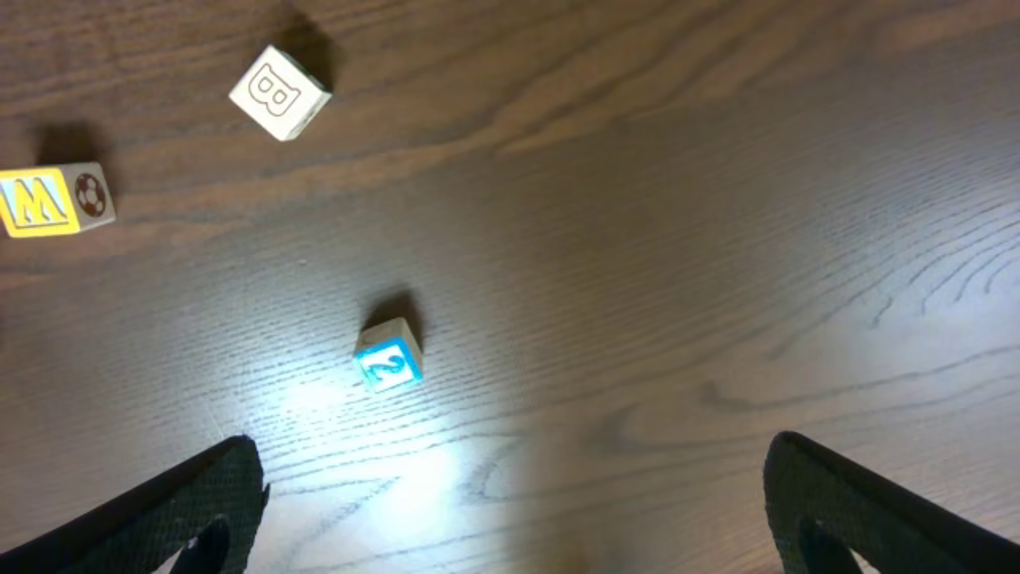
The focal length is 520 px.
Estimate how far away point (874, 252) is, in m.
0.34
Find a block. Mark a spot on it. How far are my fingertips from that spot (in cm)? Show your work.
Where the fingertips would meet: at (504, 474), depth ~ 9.5 cm
Block: at (281, 96), depth ~ 23.3 cm
Ahead = object depth - fingertip depth = 23.3 - 9.5 = 13.8 cm
Right of the fingertips ~ -10.1 cm
Down from the fingertips ~ -12.0 cm
Straight-line distance = sqrt(ahead**2 + right**2 + down**2) = sqrt(13.8**2 + (-10.1)**2 + (-12.0)**2) = 20.9 cm
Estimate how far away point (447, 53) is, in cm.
26.6
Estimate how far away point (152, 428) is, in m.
0.30
